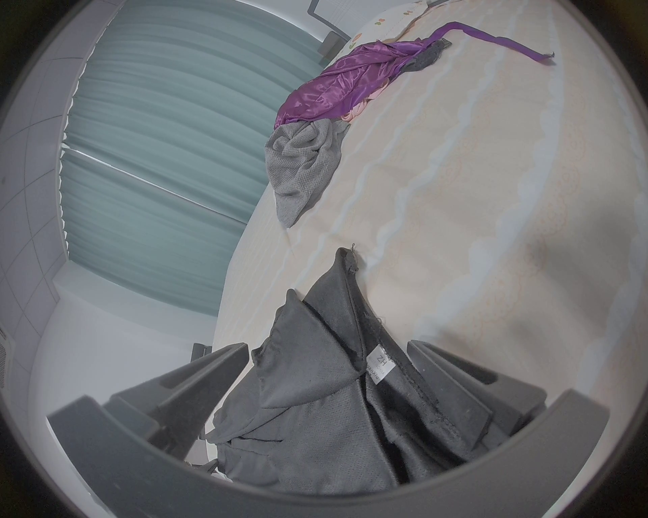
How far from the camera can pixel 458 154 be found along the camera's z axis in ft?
0.333

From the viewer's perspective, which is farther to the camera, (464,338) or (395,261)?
(395,261)

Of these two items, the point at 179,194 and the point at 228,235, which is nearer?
the point at 179,194

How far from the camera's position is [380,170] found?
0.569 ft

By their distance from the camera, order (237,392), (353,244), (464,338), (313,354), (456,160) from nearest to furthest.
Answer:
(464,338) → (456,160) → (313,354) → (353,244) → (237,392)

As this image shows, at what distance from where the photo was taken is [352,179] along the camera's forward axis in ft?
0.707

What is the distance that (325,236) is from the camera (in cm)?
22.2

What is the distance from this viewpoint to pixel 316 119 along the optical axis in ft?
0.976

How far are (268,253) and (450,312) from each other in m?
0.378

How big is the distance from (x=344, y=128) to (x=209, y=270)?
2.095m

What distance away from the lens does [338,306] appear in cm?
14.4

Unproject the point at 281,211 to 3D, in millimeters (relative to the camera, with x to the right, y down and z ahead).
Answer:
(-85, -96, 345)

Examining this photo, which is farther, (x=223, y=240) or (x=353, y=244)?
(x=223, y=240)

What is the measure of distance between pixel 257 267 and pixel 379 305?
38.7cm

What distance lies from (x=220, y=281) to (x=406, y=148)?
90.35 inches

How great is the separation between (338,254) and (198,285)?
2.386 meters

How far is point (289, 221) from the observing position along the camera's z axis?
329 mm

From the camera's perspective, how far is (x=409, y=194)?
13.2cm

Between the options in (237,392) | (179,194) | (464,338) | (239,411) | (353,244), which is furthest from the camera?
(179,194)

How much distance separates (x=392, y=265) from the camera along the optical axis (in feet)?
0.421

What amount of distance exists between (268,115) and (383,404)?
5.371 feet

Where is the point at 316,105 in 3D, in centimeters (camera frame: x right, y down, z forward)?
(-1.4, -31.9, 29.1)

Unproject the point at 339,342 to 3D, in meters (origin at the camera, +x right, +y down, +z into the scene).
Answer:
(0.012, 0.066, 0.128)
